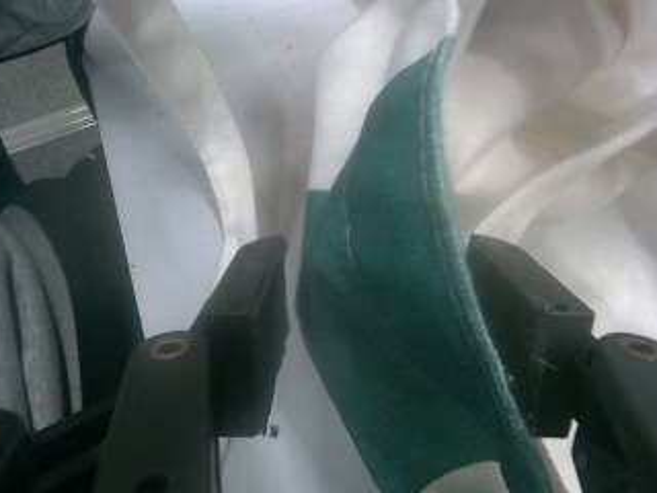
The distance from the camera to pixel x=263, y=448 is 0.166 m.
Looking through the camera, the green panel located at x=395, y=339 is about 0.086 m away.
Comparing pixel x=274, y=150 with pixel x=545, y=378, the nearer to the camera is pixel x=545, y=378.
Pixel x=290, y=93 lies at a distance from pixel x=545, y=378 of about 0.217 m.
Pixel x=274, y=150 lies at a distance from the green panel located at x=395, y=339 of about 0.166 m.
